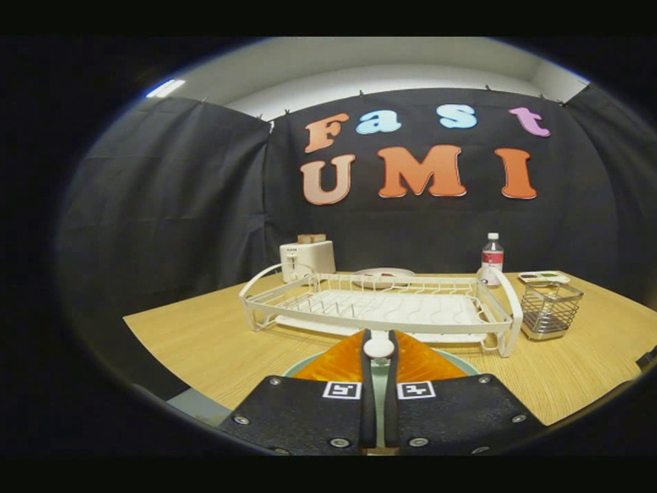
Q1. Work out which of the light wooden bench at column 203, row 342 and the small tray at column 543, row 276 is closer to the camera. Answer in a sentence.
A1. When the light wooden bench at column 203, row 342 and the small tray at column 543, row 276 are compared by distance to the camera, the closer is the light wooden bench.

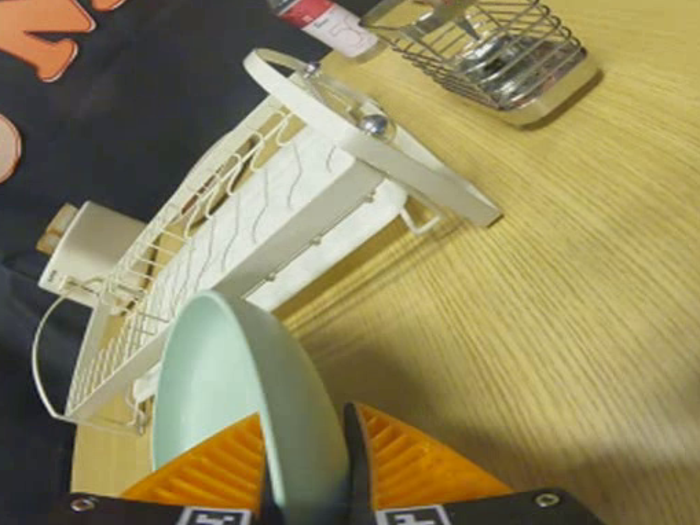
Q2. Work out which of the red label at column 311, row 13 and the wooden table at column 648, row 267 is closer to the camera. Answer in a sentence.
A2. When the red label at column 311, row 13 and the wooden table at column 648, row 267 are compared by distance to the camera, the closer is the wooden table.

